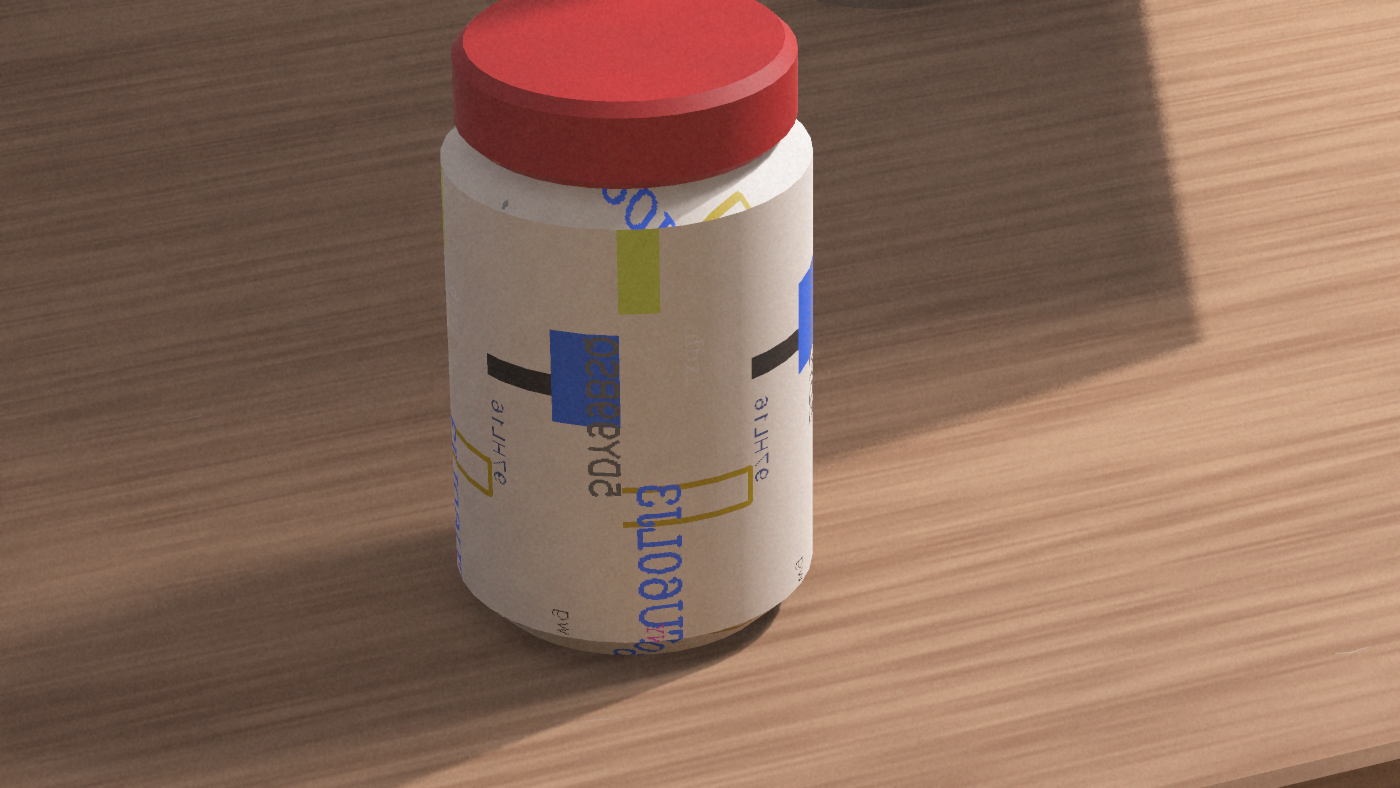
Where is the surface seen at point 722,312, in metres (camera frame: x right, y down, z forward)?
(0.004, -0.013, 0.696)

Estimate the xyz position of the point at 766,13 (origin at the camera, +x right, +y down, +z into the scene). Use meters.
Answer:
(0.011, -0.062, 0.711)

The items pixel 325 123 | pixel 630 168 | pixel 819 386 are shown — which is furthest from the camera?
pixel 325 123

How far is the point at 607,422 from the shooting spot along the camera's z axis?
2.300 ft

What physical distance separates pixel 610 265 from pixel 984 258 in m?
0.187

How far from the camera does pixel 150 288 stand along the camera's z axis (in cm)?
85.3

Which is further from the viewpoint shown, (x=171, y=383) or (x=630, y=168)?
(x=171, y=383)

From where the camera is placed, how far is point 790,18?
38.23 inches

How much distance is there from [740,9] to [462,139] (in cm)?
5.0

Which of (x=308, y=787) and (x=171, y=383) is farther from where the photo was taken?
(x=171, y=383)

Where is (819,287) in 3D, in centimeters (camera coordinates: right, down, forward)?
(2.3, -2.1, 85.0)

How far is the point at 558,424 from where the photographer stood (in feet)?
2.307

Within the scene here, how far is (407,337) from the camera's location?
833 millimetres

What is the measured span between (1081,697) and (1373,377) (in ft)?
0.424

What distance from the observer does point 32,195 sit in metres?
0.892

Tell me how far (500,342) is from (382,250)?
169 millimetres

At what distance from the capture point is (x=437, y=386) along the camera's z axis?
81.5 centimetres

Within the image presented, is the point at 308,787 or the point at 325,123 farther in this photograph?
the point at 325,123

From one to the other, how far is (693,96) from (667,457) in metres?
0.061

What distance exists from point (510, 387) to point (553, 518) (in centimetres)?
2.3

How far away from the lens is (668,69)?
2.265ft

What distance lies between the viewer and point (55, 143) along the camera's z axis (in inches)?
36.03

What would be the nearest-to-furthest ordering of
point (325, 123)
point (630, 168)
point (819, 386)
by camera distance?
point (630, 168) → point (819, 386) → point (325, 123)
